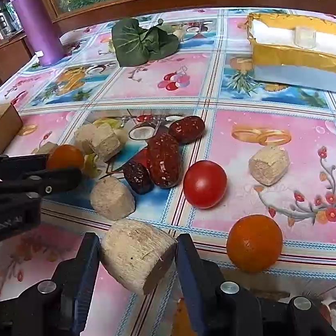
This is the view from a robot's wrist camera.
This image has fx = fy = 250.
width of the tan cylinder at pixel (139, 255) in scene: 33 mm
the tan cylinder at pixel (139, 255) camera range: 102 mm
